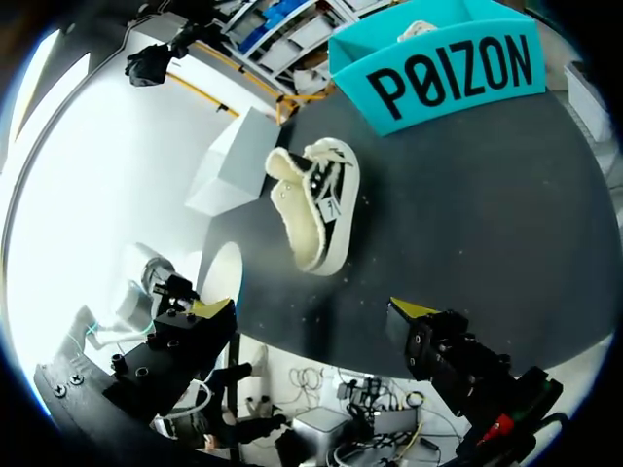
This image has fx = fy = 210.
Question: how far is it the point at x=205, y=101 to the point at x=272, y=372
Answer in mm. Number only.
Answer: 2526

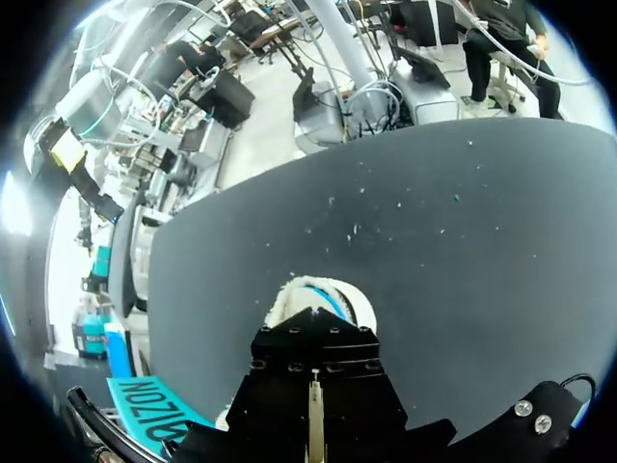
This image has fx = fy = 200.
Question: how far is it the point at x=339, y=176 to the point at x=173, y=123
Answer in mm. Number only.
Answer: 3242

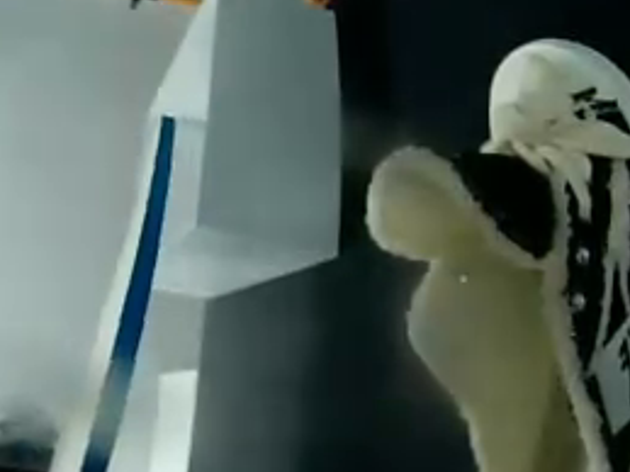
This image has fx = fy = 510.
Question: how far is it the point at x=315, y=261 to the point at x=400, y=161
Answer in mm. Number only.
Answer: 331

